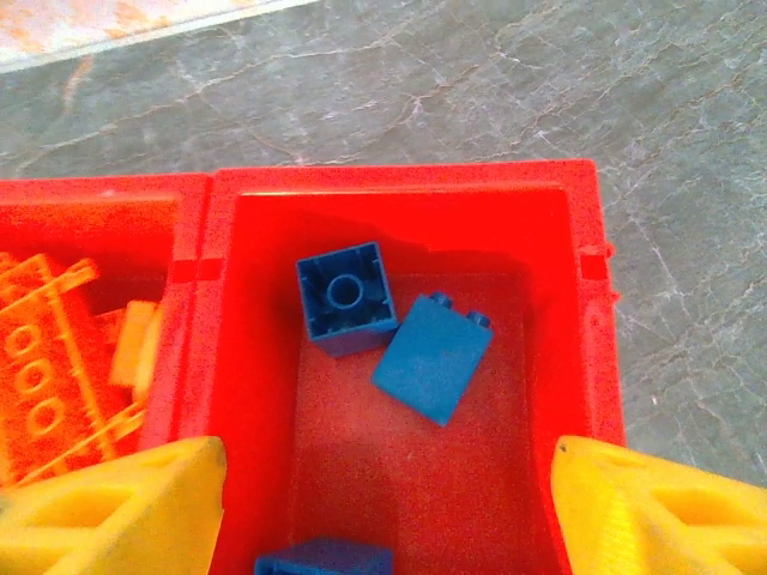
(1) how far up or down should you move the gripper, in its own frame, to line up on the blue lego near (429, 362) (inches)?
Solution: The up/down move of the end effector in its own frame that lines it up with the blue lego near (429, 362) is 1.1 inches down.
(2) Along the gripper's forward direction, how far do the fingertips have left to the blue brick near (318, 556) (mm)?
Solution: Around 32 millimetres to go.
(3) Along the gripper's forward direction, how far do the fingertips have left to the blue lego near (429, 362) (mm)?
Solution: Around 72 millimetres to go.
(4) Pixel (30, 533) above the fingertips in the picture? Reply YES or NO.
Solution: NO.
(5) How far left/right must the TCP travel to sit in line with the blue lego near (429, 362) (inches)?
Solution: Something like 0.6 inches to the right.
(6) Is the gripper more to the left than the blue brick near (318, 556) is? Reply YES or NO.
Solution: NO
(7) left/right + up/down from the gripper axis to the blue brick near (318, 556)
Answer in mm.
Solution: It's 24 millimetres to the left and 79 millimetres down.
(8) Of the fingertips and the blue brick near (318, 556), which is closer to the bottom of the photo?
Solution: The blue brick near (318, 556) is closer to the bottom edge than the fingertips.
